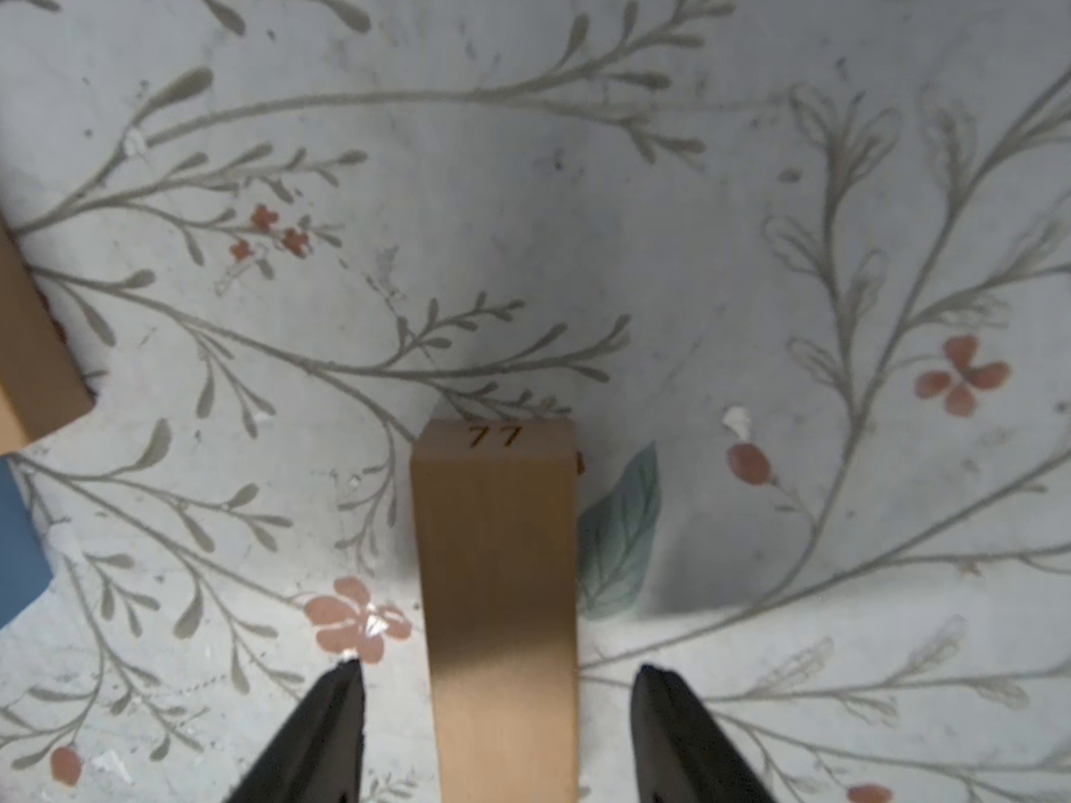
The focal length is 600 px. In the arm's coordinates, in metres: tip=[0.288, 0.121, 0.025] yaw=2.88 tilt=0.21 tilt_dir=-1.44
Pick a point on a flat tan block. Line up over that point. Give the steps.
Flat tan block: at (498, 579)
Where the gripper would land: (512, 689)
Offset right in the image ≈ -0.003 m
Offset up in the image ≈ 0.020 m
Image right, in the arm's axes = (cos(yaw), sin(yaw)) = (cos(2.88), sin(2.88)) = (-0.966, 0.259)
Image up, in the arm's axes = (-sin(yaw), cos(yaw)) = (-0.259, -0.966)
Move = offset right × image right + offset up × image up = -0.003 × (-0.966, 0.259) + 0.020 × (-0.259, -0.966) = (-0.002, -0.020) m
Target = tip + move = (0.288, 0.121) + (-0.002, -0.020) = (0.286, 0.101) m
Distance to move = √((-0.002)² + (-0.020)²) = 0.02010 m
Lined up before moving (within 0.02 m)? 0.02010 ≥ 0.02, so no
